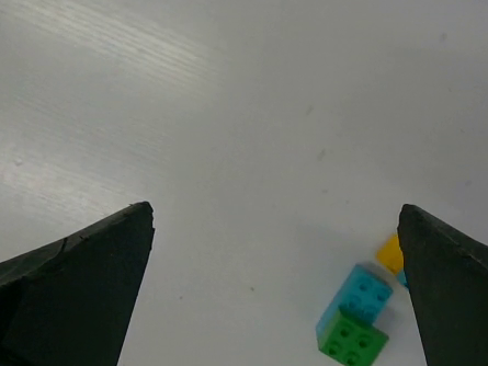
**Question:** Is the yellow lego seen at column 388, row 255 located up or down from the green brick seen at column 350, row 342, as seen in the picture?
Options: down | up
**Answer:** up

**Question:** Estimate the width of the green brick seen at column 350, row 342: is it below 2.3 centimetres?
Options: Yes | No
**Answer:** No

**Question:** Tell me which way the green brick seen at column 350, row 342 should move sideways to be centred in the frame.
Options: right | left
**Answer:** left

**Question:** Must the yellow lego seen at column 388, row 255 go left or right to be in the horizontal centre of the picture?
Options: left | right
**Answer:** left

